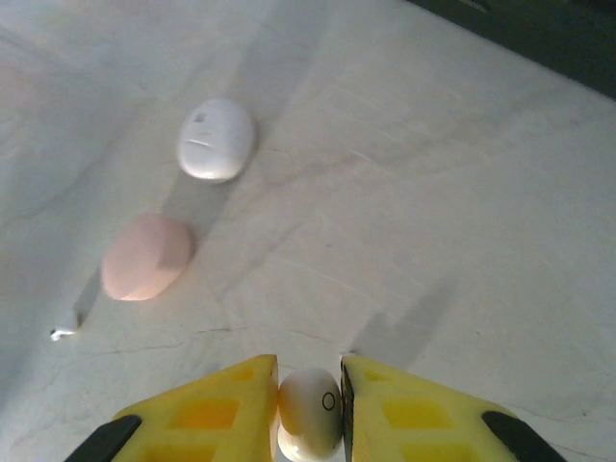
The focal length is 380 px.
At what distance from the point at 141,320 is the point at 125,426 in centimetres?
19.6

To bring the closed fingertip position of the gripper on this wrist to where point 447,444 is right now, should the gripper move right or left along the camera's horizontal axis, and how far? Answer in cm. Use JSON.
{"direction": "right", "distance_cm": 2.0}

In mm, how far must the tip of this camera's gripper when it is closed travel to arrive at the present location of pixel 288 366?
92

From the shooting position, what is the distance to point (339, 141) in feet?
0.619

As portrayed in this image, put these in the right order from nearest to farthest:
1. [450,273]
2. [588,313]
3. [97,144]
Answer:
[588,313] → [450,273] → [97,144]

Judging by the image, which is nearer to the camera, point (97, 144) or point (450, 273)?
point (450, 273)

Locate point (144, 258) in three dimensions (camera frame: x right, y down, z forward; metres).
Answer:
(-0.088, 0.015, 0.210)

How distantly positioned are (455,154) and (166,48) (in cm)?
23.3

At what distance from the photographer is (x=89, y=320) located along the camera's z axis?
0.268 metres

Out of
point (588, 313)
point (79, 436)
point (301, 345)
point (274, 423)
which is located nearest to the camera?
point (274, 423)

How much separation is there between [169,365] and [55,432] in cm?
12.5

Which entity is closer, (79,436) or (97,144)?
(79,436)

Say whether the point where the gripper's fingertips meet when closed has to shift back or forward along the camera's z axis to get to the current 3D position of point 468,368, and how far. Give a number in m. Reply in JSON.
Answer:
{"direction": "forward", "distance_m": 0.048}

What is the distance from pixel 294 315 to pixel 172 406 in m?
0.119

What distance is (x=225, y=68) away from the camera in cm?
24.3

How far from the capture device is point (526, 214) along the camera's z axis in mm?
141

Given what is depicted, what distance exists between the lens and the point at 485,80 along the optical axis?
15.7 centimetres

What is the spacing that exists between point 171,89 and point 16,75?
288mm

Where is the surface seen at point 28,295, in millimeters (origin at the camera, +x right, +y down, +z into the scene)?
(-235, 53, 320)

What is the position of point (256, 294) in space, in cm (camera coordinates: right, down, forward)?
(-2.4, 3.2, 19.7)

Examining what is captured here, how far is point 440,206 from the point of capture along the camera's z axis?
0.157m

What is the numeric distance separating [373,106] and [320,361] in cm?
12.3

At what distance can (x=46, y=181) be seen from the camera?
34.1 centimetres

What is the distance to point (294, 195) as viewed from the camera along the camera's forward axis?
19.7 centimetres

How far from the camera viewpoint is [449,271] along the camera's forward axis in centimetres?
15.1

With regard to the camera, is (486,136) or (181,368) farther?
(181,368)

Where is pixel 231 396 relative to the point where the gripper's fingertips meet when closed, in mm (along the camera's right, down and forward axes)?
(-15, -5, -23)
